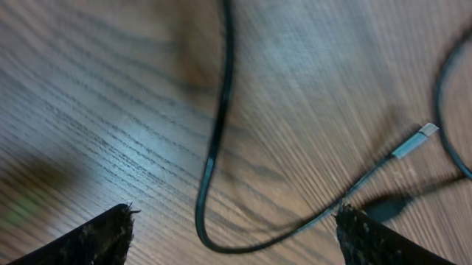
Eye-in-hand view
<question>Tell me the gap between the fingertips and the silver plug @ (417,140). Answer in cm. Digits only.</question>
<answer>15.1</answer>
